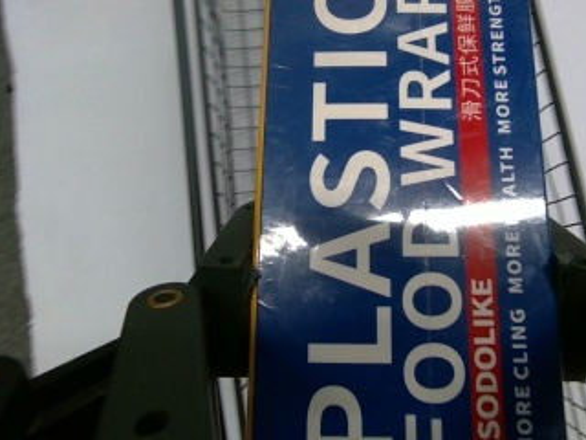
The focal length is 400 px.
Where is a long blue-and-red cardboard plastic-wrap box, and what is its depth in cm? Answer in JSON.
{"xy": [405, 343], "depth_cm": 7.3}
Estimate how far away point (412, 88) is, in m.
0.082
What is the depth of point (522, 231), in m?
0.076
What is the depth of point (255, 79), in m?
0.254
